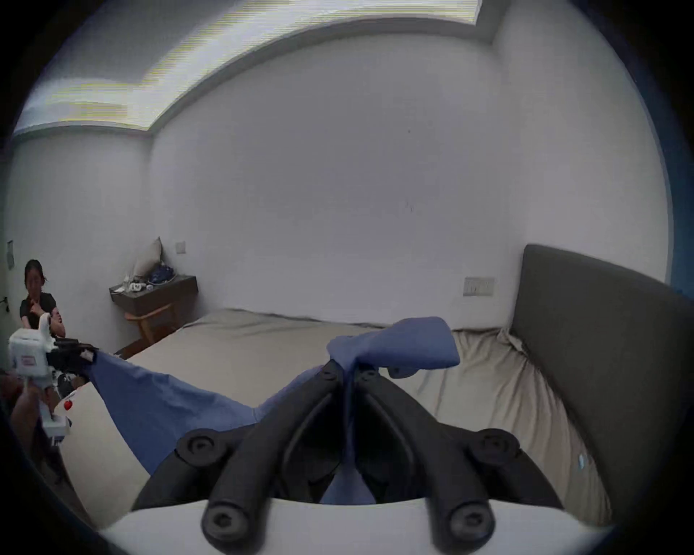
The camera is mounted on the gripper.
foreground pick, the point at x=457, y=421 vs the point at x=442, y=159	The point at x=457, y=421
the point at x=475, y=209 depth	85.4 centimetres
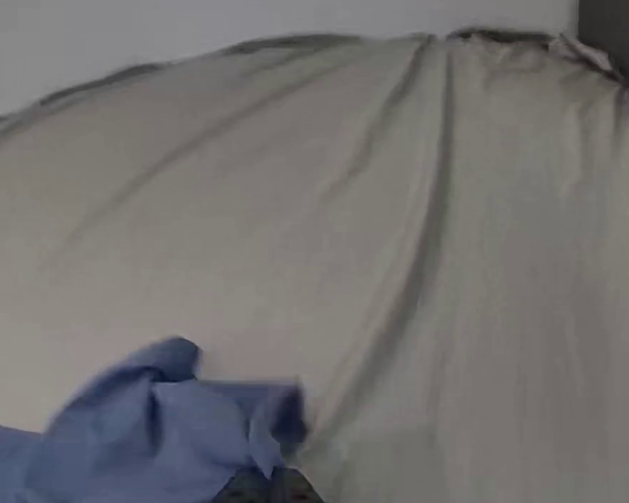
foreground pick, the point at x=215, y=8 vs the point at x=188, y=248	The point at x=188, y=248
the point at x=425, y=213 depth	36.4 centimetres
